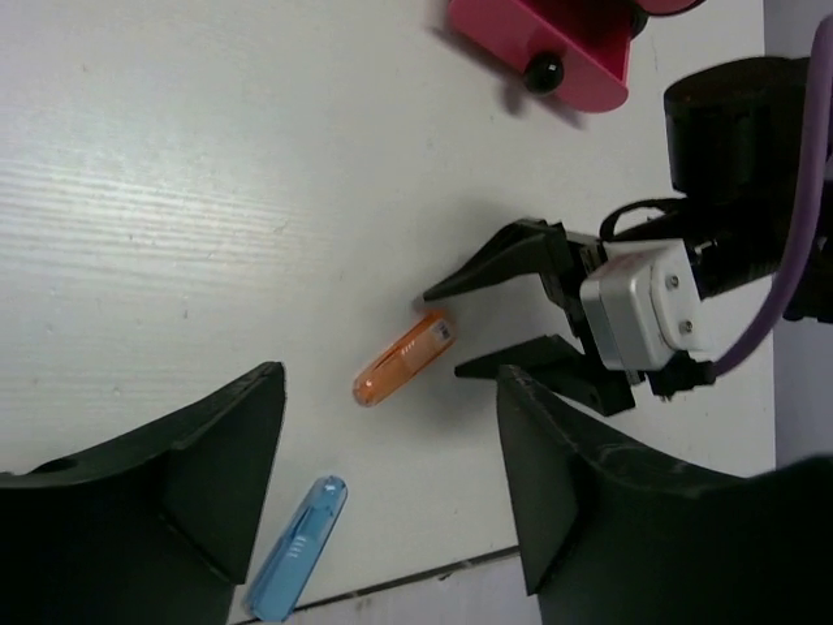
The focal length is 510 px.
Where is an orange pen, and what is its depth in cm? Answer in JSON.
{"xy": [432, 335], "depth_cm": 35.0}
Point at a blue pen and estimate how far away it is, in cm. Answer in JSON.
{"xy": [279, 585], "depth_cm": 28.5}
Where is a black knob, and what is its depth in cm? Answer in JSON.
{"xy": [544, 70], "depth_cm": 38.1}
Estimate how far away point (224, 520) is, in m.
0.102
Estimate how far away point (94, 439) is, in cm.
25.0
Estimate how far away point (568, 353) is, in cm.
30.6
